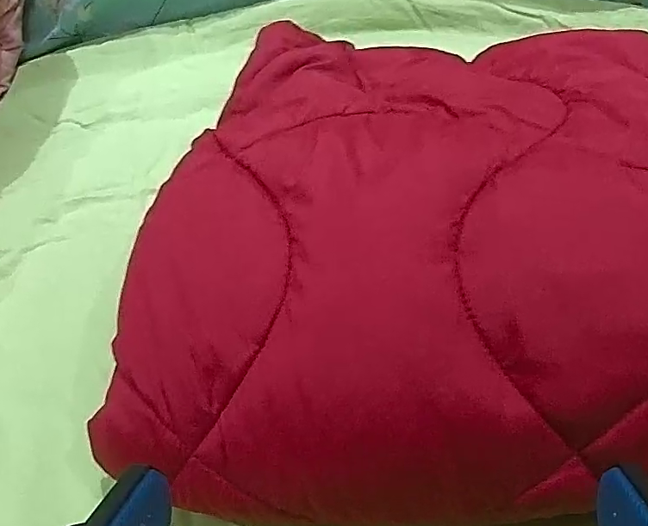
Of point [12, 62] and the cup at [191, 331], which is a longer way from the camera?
The camera can't see the cup from here.

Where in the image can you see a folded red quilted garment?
[539, 287]

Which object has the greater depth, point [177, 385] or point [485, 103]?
point [485, 103]

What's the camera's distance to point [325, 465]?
159 mm

